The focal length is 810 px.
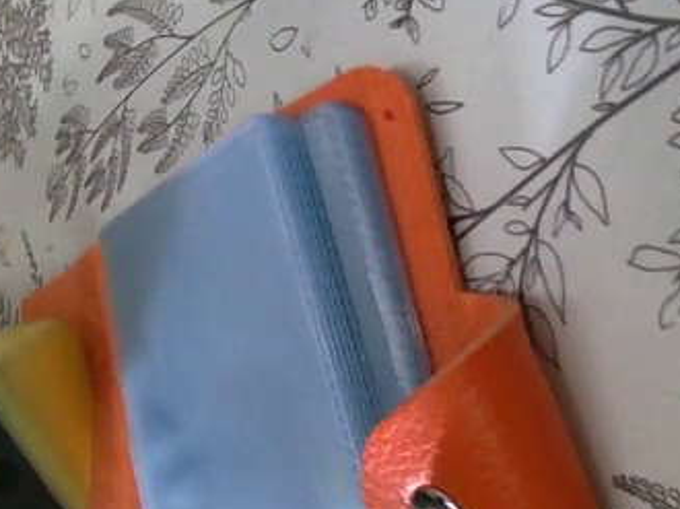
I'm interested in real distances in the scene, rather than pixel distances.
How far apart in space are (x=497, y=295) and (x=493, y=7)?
32 millimetres

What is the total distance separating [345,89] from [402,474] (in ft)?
0.160

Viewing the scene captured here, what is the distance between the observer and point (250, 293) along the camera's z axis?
0.369ft

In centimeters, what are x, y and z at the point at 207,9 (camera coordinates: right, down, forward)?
(-2.1, -4.0, 13.6)

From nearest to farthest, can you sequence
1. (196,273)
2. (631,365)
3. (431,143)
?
1. (631,365)
2. (431,143)
3. (196,273)

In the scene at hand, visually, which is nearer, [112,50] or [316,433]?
[316,433]

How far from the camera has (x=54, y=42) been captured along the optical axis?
18.6cm

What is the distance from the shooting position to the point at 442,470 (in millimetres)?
84

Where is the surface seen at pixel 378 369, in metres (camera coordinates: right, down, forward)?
(0.005, 0.014, 0.099)

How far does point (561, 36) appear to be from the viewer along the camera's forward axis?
8.3 centimetres

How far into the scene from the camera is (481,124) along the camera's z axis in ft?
0.301

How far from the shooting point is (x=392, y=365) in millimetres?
97

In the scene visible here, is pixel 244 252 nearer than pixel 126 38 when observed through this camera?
Yes

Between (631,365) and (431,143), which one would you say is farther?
(431,143)

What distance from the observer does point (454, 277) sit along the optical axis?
94mm

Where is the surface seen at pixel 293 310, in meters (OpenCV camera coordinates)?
(-0.006, 0.007, 0.105)

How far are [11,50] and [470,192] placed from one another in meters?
0.155

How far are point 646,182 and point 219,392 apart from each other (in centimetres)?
7.1

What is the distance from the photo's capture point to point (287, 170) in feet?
0.346

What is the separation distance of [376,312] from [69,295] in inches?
3.84

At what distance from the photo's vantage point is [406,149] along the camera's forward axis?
97 millimetres

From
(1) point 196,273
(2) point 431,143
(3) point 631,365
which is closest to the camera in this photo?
(3) point 631,365

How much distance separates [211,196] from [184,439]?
40 mm
